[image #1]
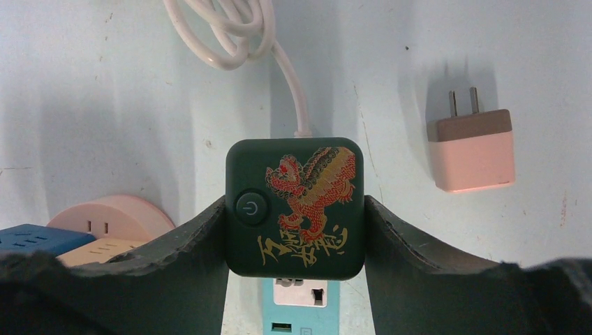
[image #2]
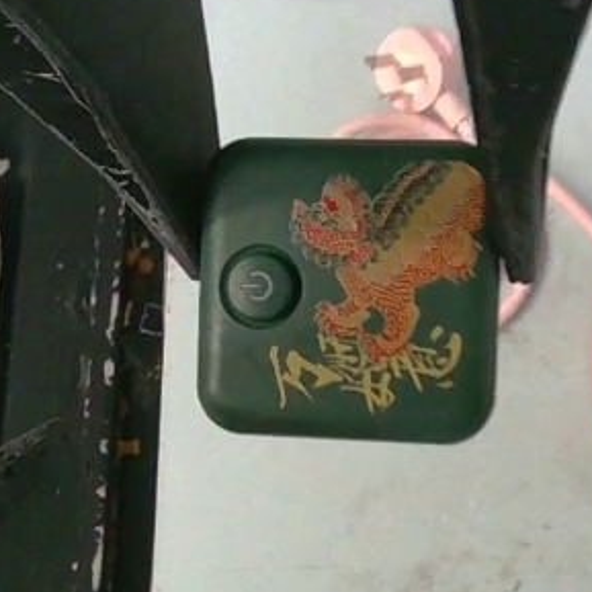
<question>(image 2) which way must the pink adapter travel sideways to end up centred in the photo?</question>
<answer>left</answer>
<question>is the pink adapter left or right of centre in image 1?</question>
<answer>right</answer>
